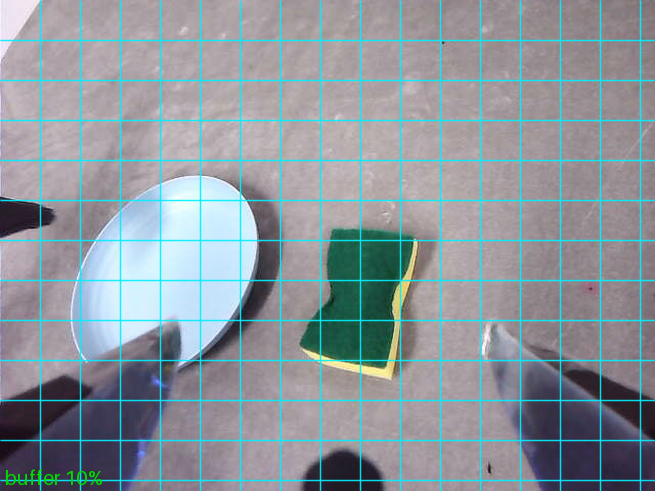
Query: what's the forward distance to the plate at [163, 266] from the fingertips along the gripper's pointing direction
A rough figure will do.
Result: 29 cm
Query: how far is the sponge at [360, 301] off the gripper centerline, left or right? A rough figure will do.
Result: 2 cm to the right
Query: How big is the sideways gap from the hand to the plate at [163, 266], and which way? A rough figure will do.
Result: 17 cm to the left
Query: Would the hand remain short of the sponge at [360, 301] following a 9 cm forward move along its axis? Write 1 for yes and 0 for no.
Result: 1
